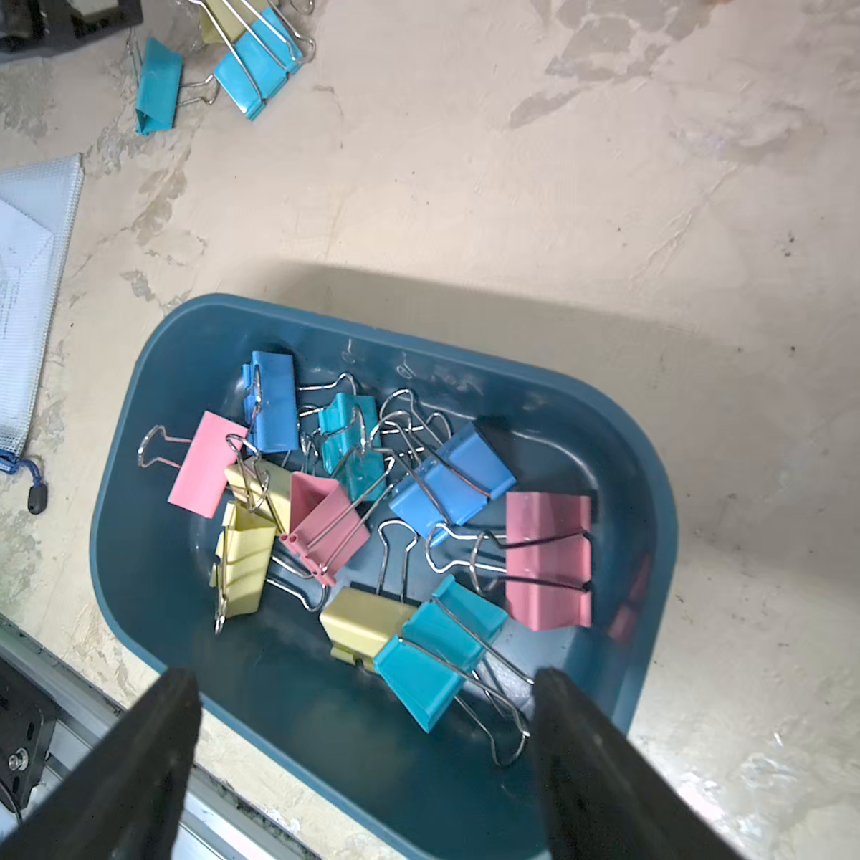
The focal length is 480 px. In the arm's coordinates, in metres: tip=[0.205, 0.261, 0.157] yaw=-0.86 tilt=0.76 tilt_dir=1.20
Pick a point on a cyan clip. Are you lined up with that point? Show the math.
Cyan clip: at (434, 654)
Where the gripper would land, going straight down: (483, 608)
Offset right in the image ≈ -0.019 m
Offset up in the image ≈ -0.017 m
Image right, in the arm's axes = (cos(yaw), sin(yaw)) = (cos(-0.86), sin(-0.86)) = (0.652, -0.758)
Image up, in the arm's axes = (-sin(yaw), cos(yaw)) = (0.758, 0.652)
Move = offset right × image right + offset up × image up = -0.019 × (0.652, -0.758) + (-0.017) × (0.758, 0.652) = (-0.025, 0.003) m
Goal = tip + move = (0.205, 0.261) + (-0.025, 0.003) = (0.180, 0.264) m
Length of the move = √((-0.025)² + 0.003²) = 0.025 m
Lined up (within 0.02 m)? 0.025 ≥ 0.02, so no
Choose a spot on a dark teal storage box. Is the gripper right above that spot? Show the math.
Dark teal storage box: at (630, 461)
Where the gripper would land, going straight down: (483, 608)
Offset right in the image ≈ 0.057 m
Offset up in the image ≈ 0.052 m
Image right, in the arm's axes = (cos(yaw), sin(yaw)) = (cos(-0.86), sin(-0.86)) = (0.652, -0.758)
Image up, in the arm's axes = (-sin(yaw), cos(yaw)) = (0.758, 0.652)
Move = offset right × image right + offset up × image up = 0.057 × (0.652, -0.758) + 0.052 × (0.758, 0.652) = (0.077, -0.009) m
Goal = tip + move = (0.205, 0.261) + (0.077, -0.009) = (0.282, 0.252) m
Length of the move = √(0.077² + (-0.009)²) = 0.078 m
Lined up (within 0.02 m)? 0.078 ≥ 0.02, so no
